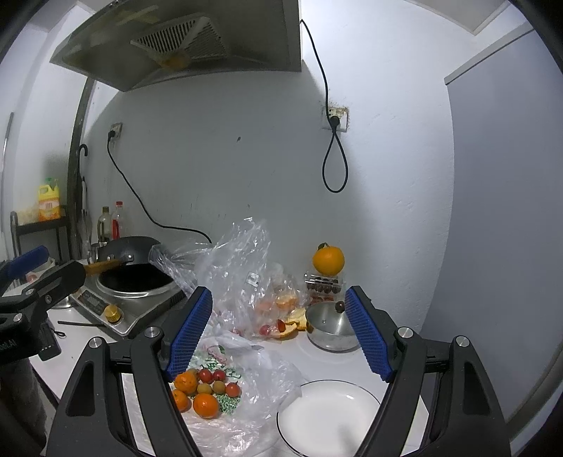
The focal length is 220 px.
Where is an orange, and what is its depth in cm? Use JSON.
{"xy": [206, 405], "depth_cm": 24.1}
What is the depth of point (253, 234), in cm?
51.1
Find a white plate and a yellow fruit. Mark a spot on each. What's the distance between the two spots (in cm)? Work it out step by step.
White plate: pixel (345, 405), depth ≈ 28.1 cm
Yellow fruit: pixel (329, 257), depth ≈ 62.2 cm
Gap in the image plane ≈ 23.6 cm
Depth gap = 62.2 − 28.1 = 34.1 cm
Straight-line distance = √(gap in the image plane² + depth gap²) = √(23.6² + 34.1²) = 41.5 cm
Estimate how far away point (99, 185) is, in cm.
81.6
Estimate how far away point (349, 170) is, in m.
0.698
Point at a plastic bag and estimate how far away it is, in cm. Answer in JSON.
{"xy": [270, 383], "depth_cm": 31.1}
